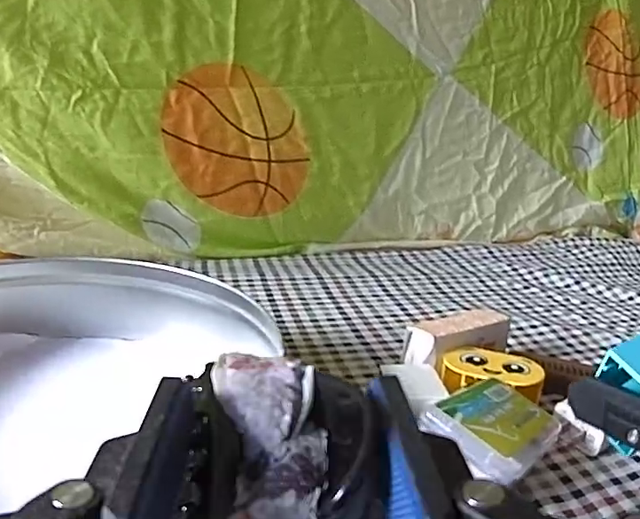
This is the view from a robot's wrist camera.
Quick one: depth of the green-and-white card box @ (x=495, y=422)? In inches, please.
9.2 inches

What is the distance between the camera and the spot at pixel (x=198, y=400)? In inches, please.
4.3 inches

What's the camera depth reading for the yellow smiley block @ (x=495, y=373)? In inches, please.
11.7 inches

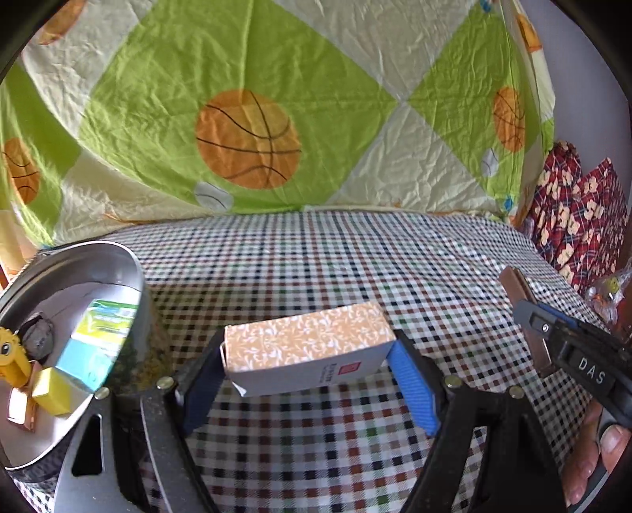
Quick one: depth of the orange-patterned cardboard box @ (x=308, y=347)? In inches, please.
3.8 inches

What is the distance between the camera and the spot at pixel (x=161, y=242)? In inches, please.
12.5 inches

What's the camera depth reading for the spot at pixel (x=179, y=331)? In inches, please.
7.5 inches

